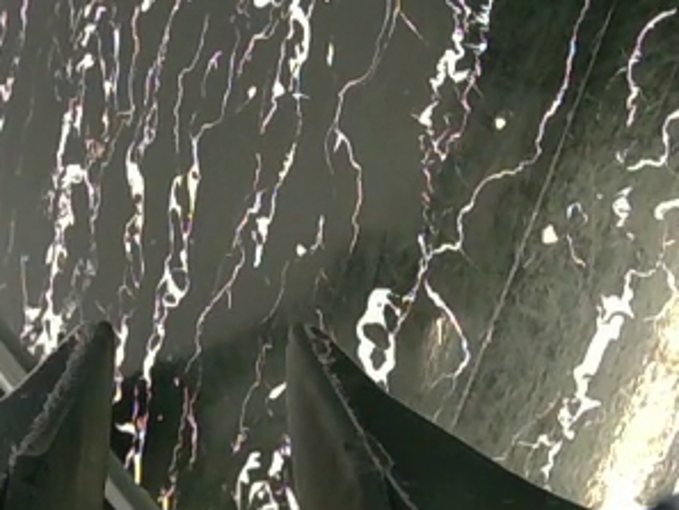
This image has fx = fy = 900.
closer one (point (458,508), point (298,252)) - point (458,508)
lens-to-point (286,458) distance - 0.454 m
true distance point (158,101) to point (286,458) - 0.224 m
